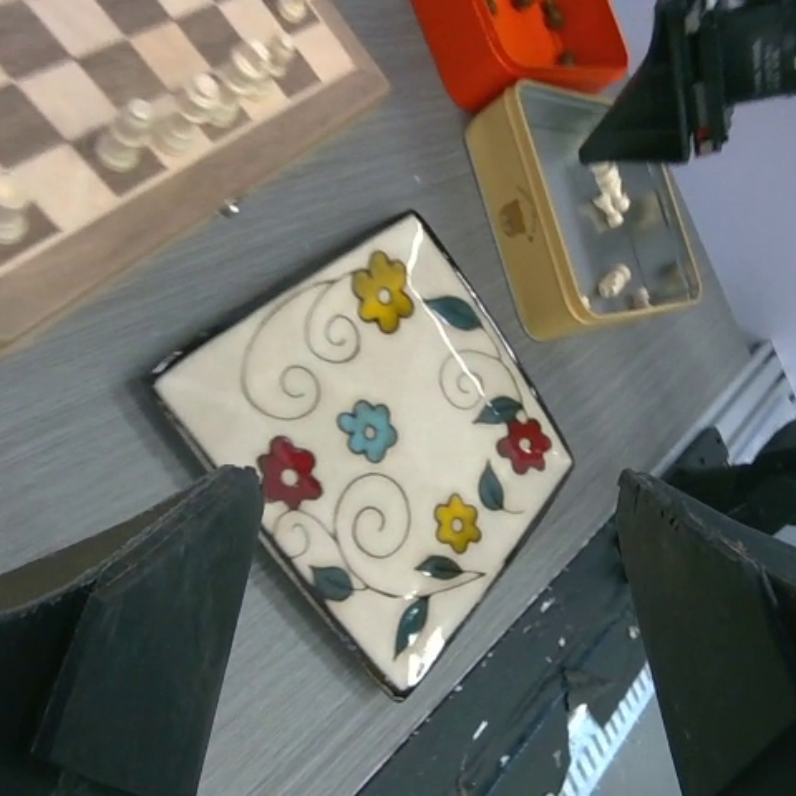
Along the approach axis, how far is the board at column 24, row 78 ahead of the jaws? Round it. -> Approximately 20 centimetres.
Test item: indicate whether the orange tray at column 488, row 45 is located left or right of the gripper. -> Right.
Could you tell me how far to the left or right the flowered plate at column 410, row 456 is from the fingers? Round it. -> 2 centimetres left.
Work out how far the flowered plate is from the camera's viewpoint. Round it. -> Approximately 38 centimetres.
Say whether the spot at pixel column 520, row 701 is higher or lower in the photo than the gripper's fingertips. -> Lower.
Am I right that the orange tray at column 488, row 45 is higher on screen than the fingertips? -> Yes.
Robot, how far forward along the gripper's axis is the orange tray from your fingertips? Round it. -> Approximately 40 centimetres.
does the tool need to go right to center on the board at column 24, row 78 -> No.
